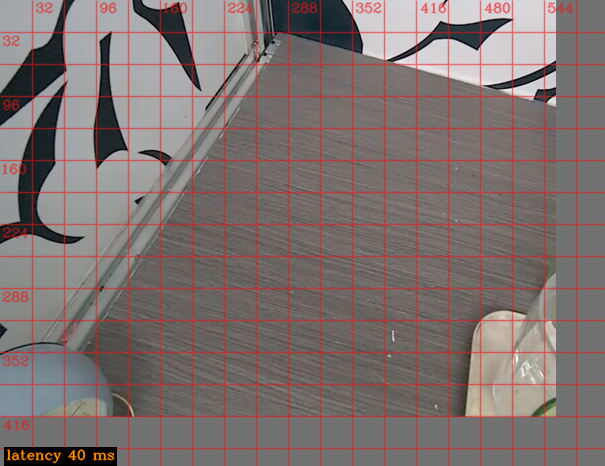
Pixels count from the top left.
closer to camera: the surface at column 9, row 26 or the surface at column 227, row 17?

the surface at column 9, row 26

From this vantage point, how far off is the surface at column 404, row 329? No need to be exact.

382 millimeters

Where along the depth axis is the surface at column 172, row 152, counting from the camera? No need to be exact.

563 millimeters

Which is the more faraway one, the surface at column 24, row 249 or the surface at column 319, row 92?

the surface at column 319, row 92

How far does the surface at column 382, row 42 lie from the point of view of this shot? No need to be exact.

601 millimeters

